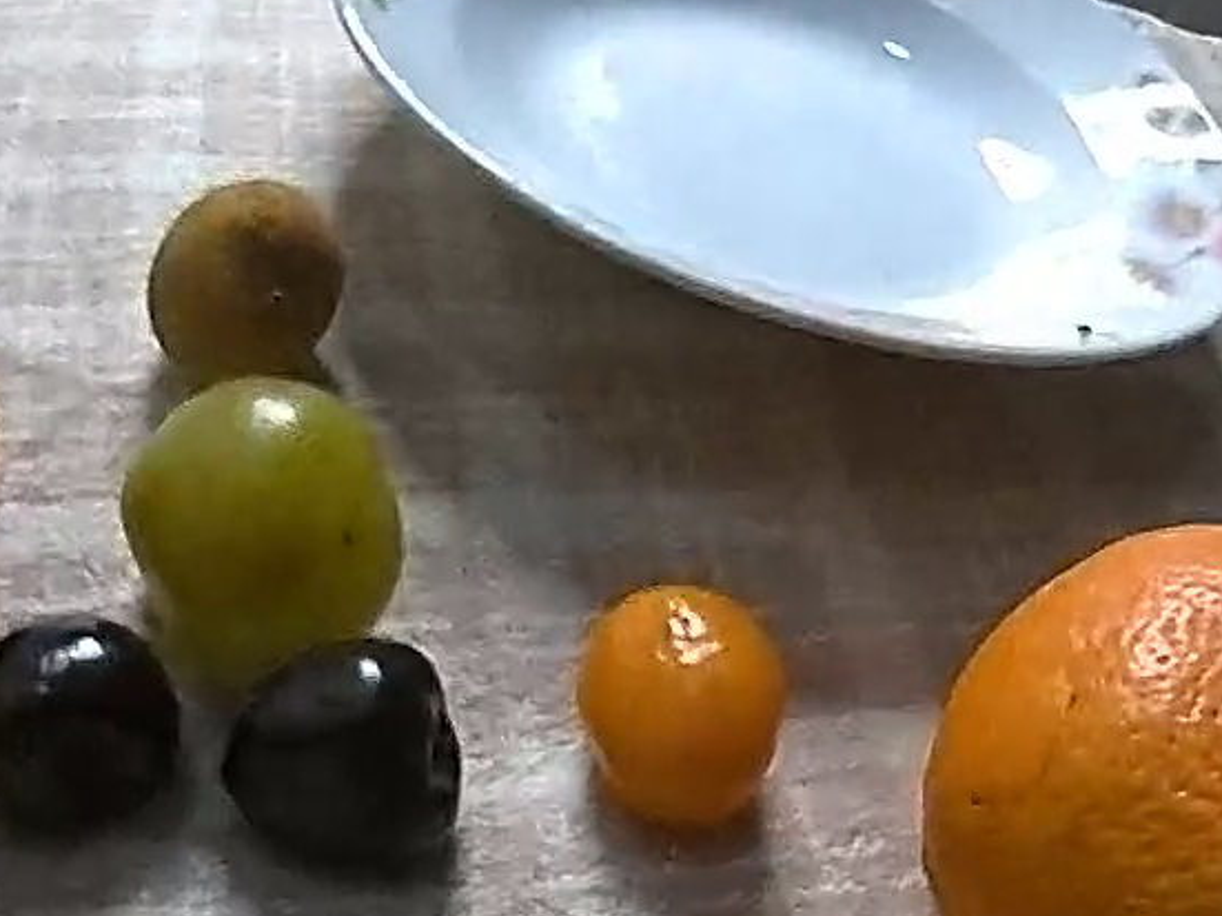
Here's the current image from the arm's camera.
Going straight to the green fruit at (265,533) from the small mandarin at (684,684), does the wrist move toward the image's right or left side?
left

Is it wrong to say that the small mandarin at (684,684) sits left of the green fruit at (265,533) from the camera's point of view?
yes

